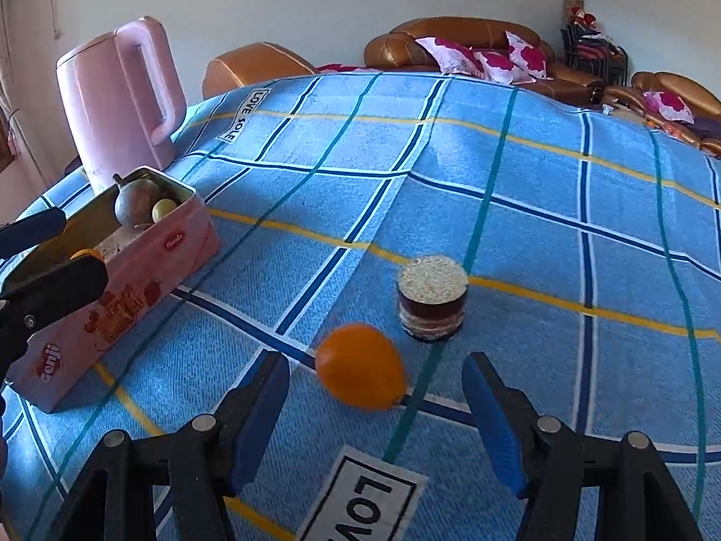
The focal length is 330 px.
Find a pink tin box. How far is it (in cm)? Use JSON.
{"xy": [155, 272], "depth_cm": 18.1}
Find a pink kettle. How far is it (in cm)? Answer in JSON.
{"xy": [120, 99], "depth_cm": 26.8}
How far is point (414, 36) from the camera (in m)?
1.953
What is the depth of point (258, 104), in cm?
36.3
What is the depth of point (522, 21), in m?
2.456
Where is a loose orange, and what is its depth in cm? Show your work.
Location: (360, 374)
Edges: (328, 335), (397, 404)
Span in pixels = sqrt((397 - 328)^2 + (404 - 335)^2) = 98 px
True span ≈ 4.0 cm
Distance from the camera = focal length * true span / span in pixels = 330 * 4.0 / 98 = 13.5 cm
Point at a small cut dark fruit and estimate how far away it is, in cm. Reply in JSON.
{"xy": [432, 298], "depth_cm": 14.2}
